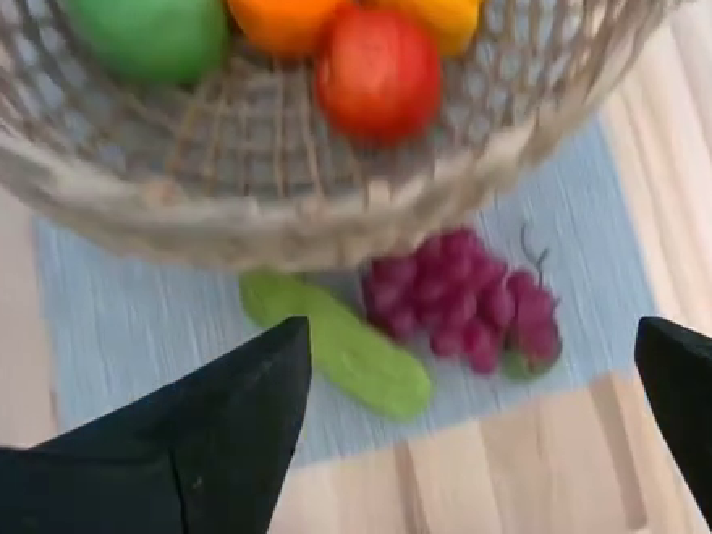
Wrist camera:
Operator: How close are the fingertips to the green pear at (143, 13), distance-wise? Use inches.
Robot: 9.8 in
